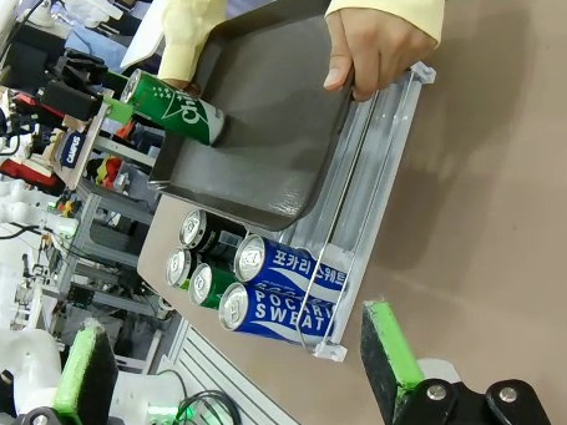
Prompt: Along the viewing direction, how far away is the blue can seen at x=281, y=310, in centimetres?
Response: 47.7 cm

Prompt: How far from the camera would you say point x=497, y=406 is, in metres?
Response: 0.090 m

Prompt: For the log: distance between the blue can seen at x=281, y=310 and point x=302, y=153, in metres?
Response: 0.166 m

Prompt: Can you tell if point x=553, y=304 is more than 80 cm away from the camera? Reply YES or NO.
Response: NO

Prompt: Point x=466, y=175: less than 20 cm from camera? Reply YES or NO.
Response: NO

